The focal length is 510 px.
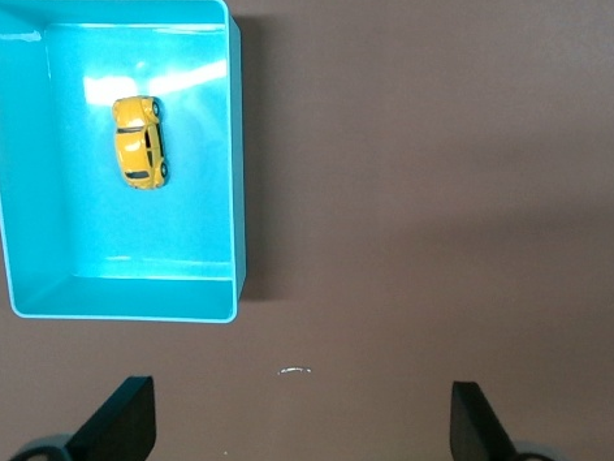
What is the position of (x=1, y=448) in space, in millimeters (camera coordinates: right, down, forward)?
(-418, 299, 719)

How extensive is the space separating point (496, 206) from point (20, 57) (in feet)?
1.81

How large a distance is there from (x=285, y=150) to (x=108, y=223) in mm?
236

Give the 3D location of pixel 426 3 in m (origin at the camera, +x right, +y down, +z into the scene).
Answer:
(0.130, -0.249, 0.537)

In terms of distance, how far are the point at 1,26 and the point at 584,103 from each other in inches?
24.63

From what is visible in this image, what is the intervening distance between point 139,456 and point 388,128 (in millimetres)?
486

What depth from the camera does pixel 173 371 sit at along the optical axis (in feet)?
2.20

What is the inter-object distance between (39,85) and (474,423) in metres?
0.60

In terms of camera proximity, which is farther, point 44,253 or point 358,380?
point 358,380

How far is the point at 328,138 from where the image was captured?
22.90 inches

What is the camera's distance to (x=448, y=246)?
60.4cm

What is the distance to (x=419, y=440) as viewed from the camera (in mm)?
673

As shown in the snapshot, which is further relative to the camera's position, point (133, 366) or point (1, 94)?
point (133, 366)

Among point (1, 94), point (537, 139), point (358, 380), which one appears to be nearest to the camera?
point (1, 94)

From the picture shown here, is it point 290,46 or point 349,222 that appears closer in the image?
point 290,46

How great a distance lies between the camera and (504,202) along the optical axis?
585mm

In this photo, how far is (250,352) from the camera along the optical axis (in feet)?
2.16

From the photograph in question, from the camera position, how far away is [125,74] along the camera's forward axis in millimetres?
582

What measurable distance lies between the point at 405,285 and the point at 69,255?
41.4cm

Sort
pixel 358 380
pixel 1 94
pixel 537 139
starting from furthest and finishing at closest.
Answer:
1. pixel 358 380
2. pixel 537 139
3. pixel 1 94

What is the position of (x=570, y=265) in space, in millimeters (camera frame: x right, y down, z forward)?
(323, 42, 599)

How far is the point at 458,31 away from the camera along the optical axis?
542 mm

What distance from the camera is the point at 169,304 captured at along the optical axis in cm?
57.3
